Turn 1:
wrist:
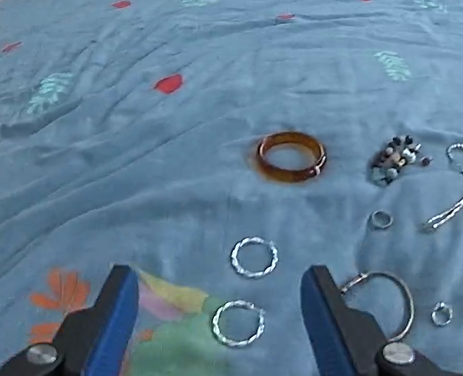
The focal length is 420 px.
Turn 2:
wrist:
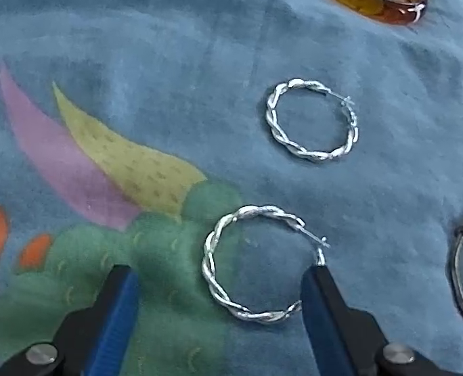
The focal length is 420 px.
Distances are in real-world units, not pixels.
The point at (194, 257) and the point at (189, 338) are 2.6 cm apart.
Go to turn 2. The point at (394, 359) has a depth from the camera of 7.7 cm.
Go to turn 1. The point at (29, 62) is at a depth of 64.2 cm.
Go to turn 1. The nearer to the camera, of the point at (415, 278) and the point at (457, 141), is the point at (415, 278).
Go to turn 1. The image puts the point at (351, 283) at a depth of 34.6 cm.
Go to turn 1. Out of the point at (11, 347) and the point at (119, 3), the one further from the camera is the point at (119, 3).
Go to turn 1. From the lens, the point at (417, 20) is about 76.0 cm away.
